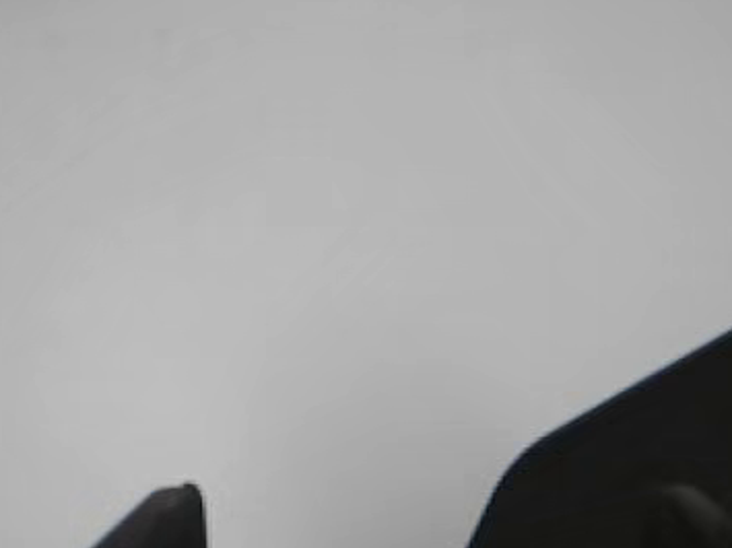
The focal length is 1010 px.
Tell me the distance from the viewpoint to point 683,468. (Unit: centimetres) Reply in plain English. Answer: Looks like 110.0 centimeters.
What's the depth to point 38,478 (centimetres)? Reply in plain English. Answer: It's about 31.5 centimeters away.
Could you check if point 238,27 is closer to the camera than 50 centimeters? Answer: yes
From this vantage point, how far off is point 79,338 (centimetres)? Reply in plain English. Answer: It's about 33.2 centimeters away.
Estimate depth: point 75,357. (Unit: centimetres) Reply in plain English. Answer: I'd say 33.0 centimeters.
